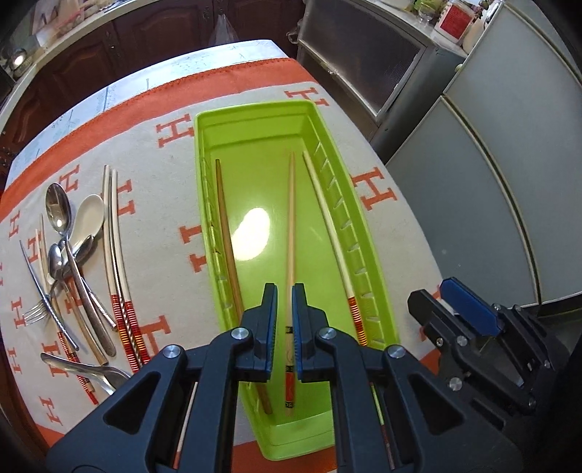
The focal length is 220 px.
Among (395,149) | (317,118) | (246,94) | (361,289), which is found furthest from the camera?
(395,149)

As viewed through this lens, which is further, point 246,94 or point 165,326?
point 246,94

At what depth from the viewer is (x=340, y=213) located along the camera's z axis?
188 mm

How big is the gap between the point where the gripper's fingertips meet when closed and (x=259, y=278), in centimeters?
5.5

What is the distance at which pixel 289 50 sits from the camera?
0.794 meters

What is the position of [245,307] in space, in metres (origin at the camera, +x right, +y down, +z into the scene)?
(-0.033, 0.064, 0.172)

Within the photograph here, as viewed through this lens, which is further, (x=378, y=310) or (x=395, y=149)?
(x=395, y=149)

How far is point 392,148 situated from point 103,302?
2.677 ft

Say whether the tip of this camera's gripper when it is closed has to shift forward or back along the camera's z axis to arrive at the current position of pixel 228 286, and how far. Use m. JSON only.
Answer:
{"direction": "forward", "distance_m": 0.034}

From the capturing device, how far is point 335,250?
0.194m

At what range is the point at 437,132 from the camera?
0.423m

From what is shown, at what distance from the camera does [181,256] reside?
18.1 centimetres

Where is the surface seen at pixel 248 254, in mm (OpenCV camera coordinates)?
(-31, 22, 187)

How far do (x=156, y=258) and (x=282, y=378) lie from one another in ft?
0.495

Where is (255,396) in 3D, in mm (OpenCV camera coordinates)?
(-23, 130, 136)

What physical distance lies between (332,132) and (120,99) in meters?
0.338

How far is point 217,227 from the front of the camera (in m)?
0.180

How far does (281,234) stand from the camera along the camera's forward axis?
7.72 inches

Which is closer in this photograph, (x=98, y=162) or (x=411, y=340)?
(x=411, y=340)

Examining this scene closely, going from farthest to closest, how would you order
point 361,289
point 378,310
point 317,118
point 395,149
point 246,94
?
point 395,149 → point 246,94 → point 317,118 → point 361,289 → point 378,310

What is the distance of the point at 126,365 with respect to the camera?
0.138 m

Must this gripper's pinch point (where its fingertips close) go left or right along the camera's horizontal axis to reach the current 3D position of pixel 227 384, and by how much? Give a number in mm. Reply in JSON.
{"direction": "left", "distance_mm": 17}

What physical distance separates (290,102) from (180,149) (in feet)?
0.415

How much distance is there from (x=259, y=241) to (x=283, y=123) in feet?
0.408

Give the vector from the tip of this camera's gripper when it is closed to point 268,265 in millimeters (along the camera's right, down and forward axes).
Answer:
(-14, -4, 55)

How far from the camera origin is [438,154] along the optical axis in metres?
0.448

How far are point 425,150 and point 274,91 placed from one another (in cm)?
45.0
